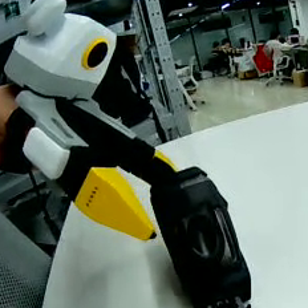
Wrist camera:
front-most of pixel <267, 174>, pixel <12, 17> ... pixel <267, 174>
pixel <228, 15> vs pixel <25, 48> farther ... pixel <228, 15>
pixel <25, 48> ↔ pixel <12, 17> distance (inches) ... 38.9
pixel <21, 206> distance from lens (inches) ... 58.5
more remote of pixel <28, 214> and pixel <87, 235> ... pixel <28, 214>
